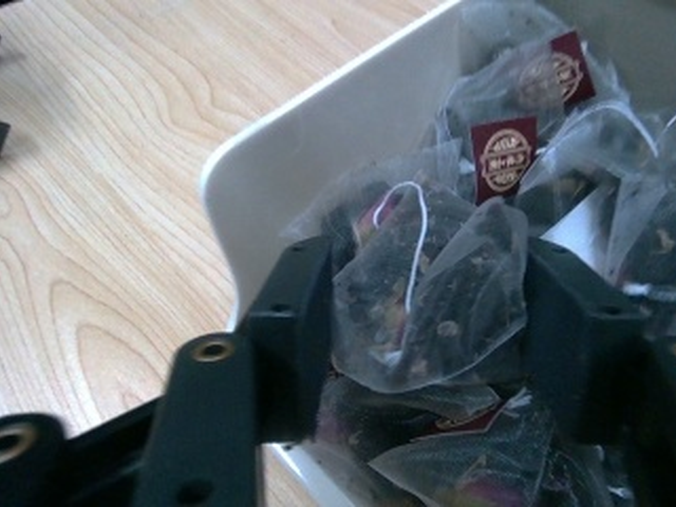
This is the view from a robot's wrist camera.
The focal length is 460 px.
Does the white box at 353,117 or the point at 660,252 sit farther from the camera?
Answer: The white box at 353,117 is further away.
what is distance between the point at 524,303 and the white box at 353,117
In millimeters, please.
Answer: About 59 mm apart.
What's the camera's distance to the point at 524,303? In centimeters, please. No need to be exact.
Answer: Approximately 8 cm.
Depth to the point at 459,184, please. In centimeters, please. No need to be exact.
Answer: Somewhere near 11 cm.
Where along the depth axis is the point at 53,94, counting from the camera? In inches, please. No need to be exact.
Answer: That's 11 in.
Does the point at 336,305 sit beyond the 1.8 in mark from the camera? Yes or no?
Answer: yes
